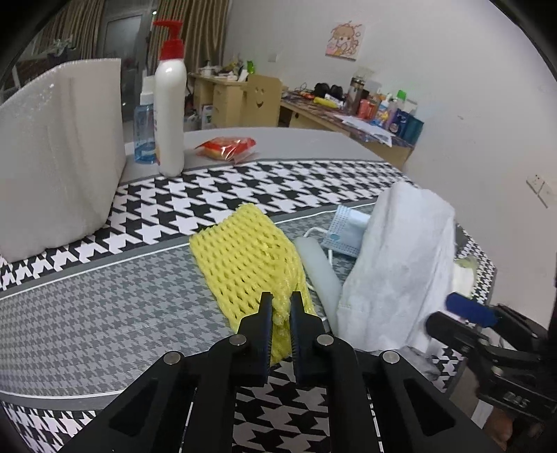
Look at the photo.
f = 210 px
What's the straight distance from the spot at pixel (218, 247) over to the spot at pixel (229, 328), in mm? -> Around 60 mm, point to point.
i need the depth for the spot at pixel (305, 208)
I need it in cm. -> Depth: 22.9 cm.
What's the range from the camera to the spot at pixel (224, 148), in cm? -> I'd say 25.3 cm.
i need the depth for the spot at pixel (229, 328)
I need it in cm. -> It's roughly 12.5 cm from the lens.
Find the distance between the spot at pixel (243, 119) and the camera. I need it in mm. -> 1112 mm.
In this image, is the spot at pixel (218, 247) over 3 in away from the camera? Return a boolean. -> True
